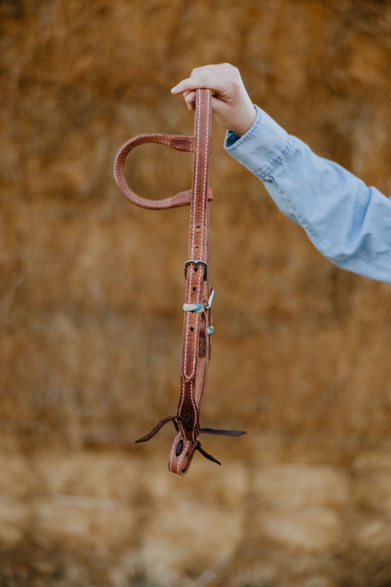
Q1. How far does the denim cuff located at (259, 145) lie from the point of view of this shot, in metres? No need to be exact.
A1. 0.62 metres

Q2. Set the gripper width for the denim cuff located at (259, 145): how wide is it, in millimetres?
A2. 75 millimetres

